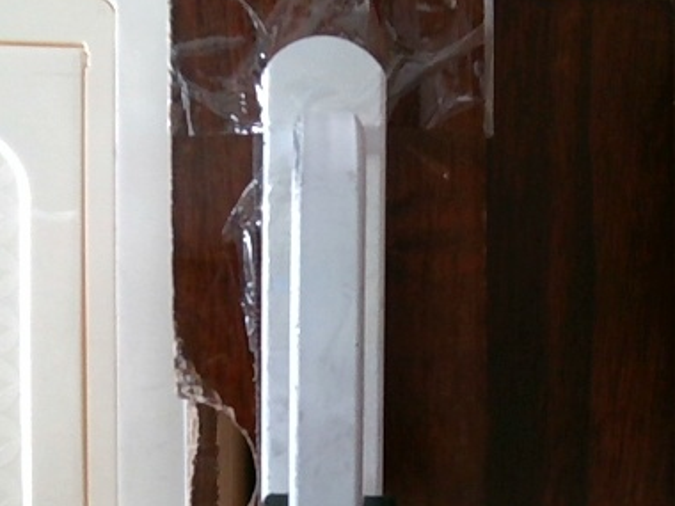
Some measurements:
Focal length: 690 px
1. depth from camera for the point at 544,322
(Unit: cm)
27.2 centimeters.
2. Depth-wise, which is further back, the point at 167,325 or the point at 375,380?
The point at 167,325.
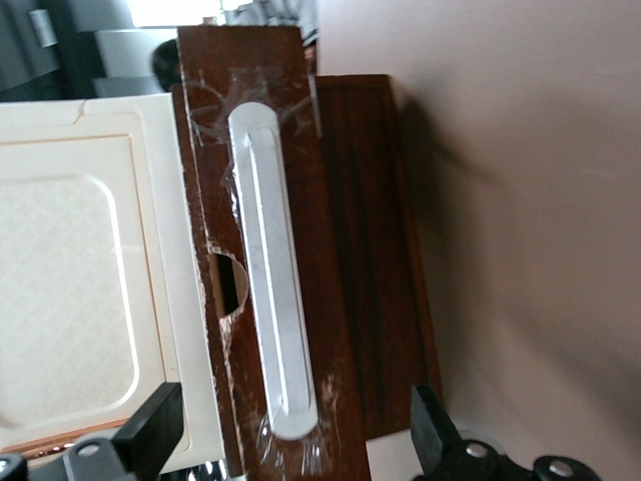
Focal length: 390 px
3. depth from camera for the point at 229,326
(Unit: cm)
23.7 centimeters.
4. Depth-wise, which is further back, the point at 192,451 or the point at 288,191?
The point at 192,451.
